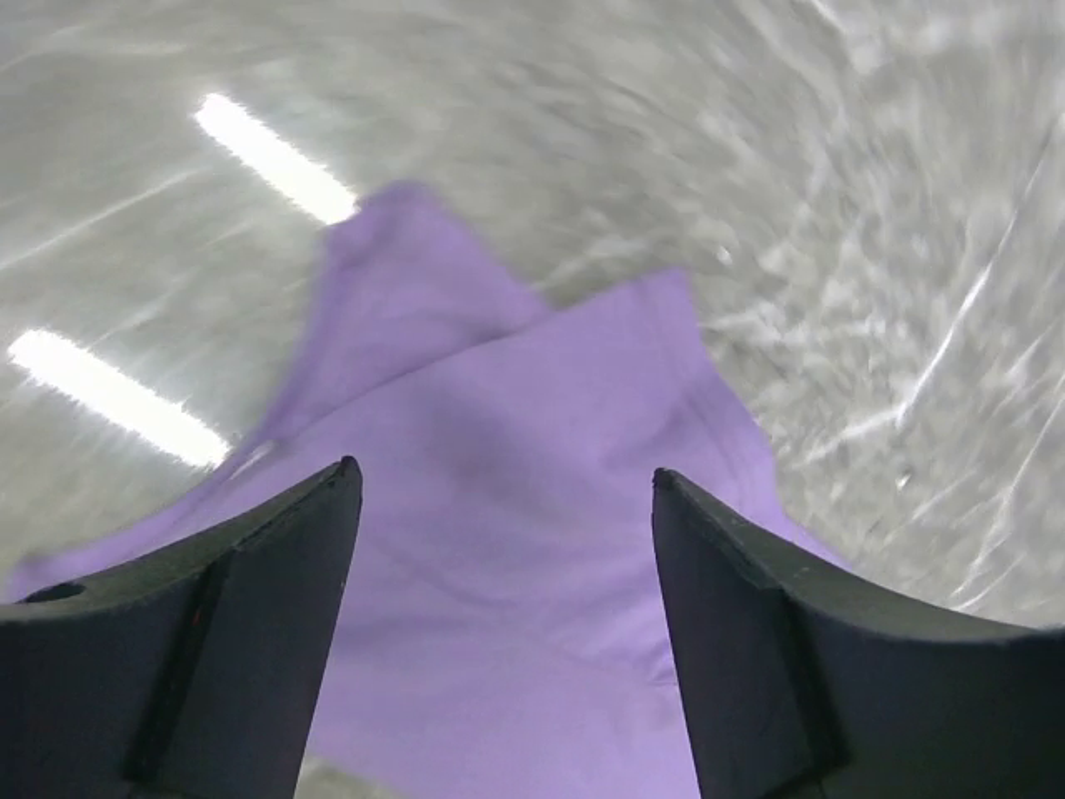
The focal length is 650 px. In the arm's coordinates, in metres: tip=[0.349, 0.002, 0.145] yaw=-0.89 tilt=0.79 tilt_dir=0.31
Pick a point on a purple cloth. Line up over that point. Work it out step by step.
Purple cloth: at (501, 665)
Spot straight below the gripper: (409, 398)
Error right in the image ≈ 0.043 m
Error up in the image ≈ -0.131 m
Image right, in the arm's axes = (cos(yaw), sin(yaw)) = (cos(-0.89), sin(-0.89)) = (0.629, -0.777)
Image up, in the arm's axes = (-sin(yaw), cos(yaw)) = (0.777, 0.629)
Move = error right · image right + error up · image up = 0.043 · (0.629, -0.777) + (-0.131) · (0.777, 0.629) = (-0.075, -0.116) m
Goal = tip + move = (0.349, 0.002) + (-0.075, -0.116) = (0.274, -0.114) m
Length of the move = √((-0.075)² + (-0.116)²) = 0.138 m
Lined up already (within 0.02 m)? 0.138 ≥ 0.02, so no
